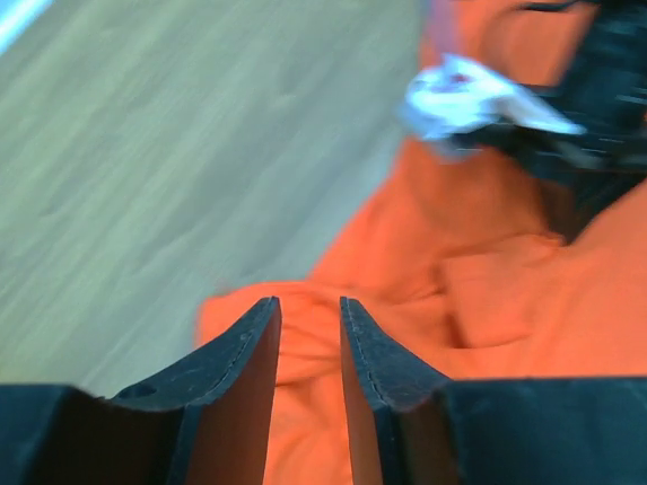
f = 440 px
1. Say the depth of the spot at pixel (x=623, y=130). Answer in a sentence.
Along the camera's viewing axis, the spot at pixel (x=623, y=130) is 9.3 in out.
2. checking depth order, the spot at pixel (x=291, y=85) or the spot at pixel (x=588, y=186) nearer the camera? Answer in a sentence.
When the spot at pixel (x=291, y=85) and the spot at pixel (x=588, y=186) are compared by distance to the camera, the closer is the spot at pixel (x=588, y=186).
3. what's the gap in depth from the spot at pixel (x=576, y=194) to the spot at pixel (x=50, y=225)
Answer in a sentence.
The spot at pixel (x=50, y=225) sits deeper in the scene than the spot at pixel (x=576, y=194), by 2.9 in.
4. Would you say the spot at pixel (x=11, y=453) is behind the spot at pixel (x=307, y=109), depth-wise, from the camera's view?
No
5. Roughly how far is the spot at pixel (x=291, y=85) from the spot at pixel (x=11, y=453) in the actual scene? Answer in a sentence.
Taking depth into account, the spot at pixel (x=291, y=85) and the spot at pixel (x=11, y=453) are 14.7 in apart.
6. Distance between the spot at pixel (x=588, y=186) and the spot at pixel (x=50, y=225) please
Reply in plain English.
Straight-line distance, the spot at pixel (x=588, y=186) to the spot at pixel (x=50, y=225): 15.7 in.
